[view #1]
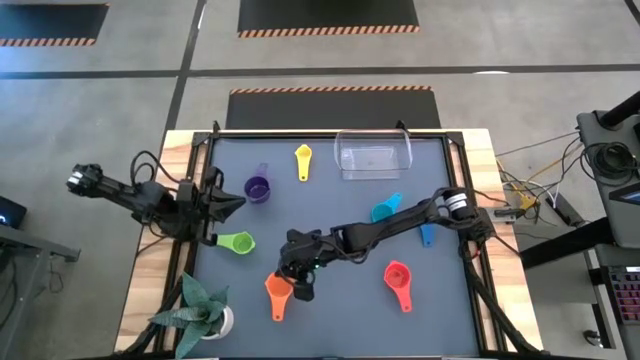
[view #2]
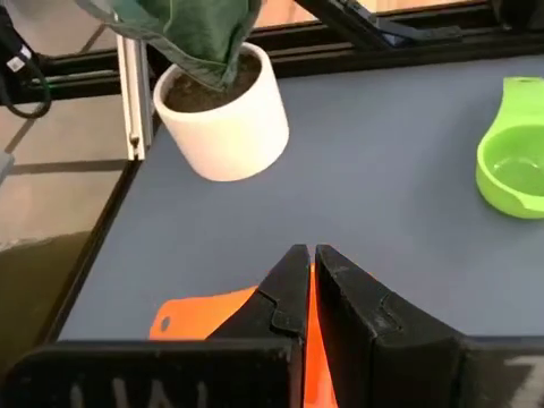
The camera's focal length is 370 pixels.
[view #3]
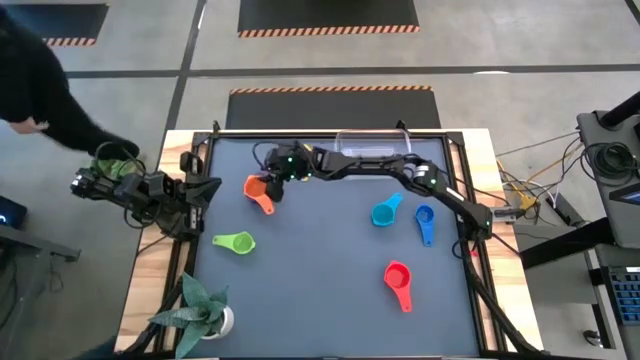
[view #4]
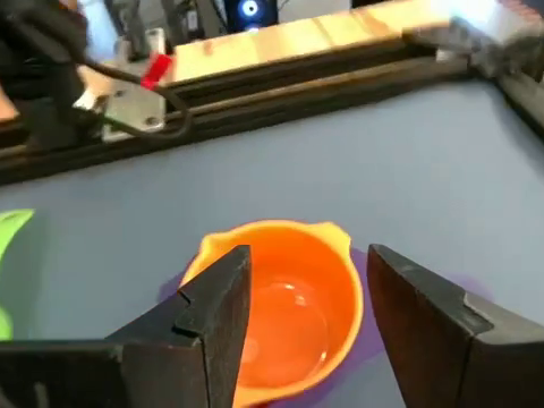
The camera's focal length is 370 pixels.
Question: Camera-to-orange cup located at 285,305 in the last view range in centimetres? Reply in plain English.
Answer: Roughly 19.2 cm from the viewpoint.

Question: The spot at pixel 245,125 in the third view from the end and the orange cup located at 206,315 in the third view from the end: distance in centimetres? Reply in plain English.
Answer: Best guess: 14.1 cm.

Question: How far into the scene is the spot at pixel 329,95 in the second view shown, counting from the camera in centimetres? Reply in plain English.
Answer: 35.4 cm.

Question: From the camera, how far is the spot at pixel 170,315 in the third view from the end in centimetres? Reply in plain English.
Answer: Around 24.2 cm.

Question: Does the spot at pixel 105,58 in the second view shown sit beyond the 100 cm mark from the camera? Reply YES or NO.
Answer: NO

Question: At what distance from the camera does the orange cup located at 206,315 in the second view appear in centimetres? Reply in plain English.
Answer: I'd estimate 22.6 cm.

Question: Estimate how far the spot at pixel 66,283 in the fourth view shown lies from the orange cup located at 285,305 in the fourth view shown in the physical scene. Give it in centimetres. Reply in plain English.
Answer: It comes to 15.0 cm.

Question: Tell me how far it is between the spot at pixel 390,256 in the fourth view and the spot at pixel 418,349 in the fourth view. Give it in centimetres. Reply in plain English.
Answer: I get 2.5 cm.

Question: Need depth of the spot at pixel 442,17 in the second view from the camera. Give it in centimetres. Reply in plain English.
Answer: Roughly 36.1 cm.

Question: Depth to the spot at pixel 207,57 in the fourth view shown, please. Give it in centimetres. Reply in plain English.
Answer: About 41.6 cm from the camera.

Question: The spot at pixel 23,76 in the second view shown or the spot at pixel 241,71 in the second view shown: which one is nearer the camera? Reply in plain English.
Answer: The spot at pixel 241,71 in the second view shown is nearer the lens.

